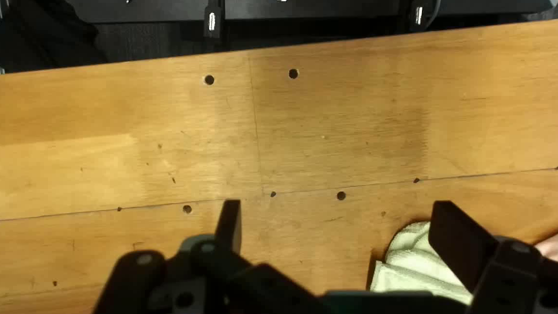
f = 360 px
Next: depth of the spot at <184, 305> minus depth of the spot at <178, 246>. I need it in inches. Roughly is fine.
Just about -10 inches.
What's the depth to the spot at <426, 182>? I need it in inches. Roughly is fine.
Estimated at 15 inches.
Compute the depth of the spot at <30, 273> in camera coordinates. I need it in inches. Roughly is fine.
Depth: 15 inches.
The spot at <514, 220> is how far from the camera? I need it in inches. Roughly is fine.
Estimated at 15 inches.
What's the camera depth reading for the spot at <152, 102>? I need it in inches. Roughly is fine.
Looks like 13 inches.
